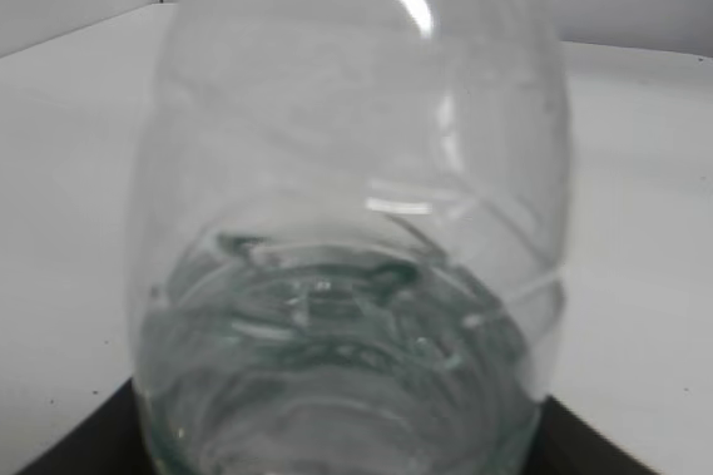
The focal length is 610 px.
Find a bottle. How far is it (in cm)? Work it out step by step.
Location: (350, 204)
Opposite edges: (130, 236), (563, 236)
Size in pixels = 563 - 130 = 433 px
Actual size: about 19.4 cm
Depth = focal length * actual size / size in pixels = 610 * 19.4 / 433 = 27.3 cm
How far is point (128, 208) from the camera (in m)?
0.293
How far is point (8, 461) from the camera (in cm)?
16.8
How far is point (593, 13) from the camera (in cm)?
59.5
